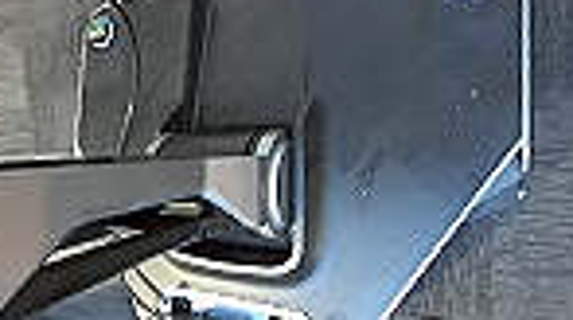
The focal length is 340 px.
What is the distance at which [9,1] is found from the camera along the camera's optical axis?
1009mm

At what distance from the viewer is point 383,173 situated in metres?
0.450

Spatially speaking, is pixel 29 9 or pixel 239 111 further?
pixel 29 9

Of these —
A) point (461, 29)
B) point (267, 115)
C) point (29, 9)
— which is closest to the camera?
point (461, 29)

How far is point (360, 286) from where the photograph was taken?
447 mm

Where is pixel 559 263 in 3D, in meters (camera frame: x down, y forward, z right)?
(0.187, 0.647, 0.490)

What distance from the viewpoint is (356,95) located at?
0.468 m

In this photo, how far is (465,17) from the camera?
16.64 inches

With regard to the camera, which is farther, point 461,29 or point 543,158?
point 543,158

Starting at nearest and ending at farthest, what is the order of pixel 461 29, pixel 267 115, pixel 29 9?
pixel 461 29, pixel 267 115, pixel 29 9

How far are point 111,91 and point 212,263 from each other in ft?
1.239

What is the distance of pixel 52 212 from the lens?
0.163m

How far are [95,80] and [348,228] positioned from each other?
1.742ft

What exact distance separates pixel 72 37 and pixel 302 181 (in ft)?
2.972

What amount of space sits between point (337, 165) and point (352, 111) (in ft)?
0.250

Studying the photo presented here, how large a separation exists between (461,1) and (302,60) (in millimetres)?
211

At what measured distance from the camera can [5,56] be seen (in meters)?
1.047

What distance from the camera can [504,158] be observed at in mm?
410

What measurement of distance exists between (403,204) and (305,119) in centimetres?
17.3

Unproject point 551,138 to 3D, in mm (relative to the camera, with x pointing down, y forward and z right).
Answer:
(-38, 645, 472)

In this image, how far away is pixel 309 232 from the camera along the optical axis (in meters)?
0.471

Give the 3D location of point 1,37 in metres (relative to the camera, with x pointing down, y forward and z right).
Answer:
(-0.402, 1.041, -0.928)

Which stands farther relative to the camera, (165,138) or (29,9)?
(29,9)
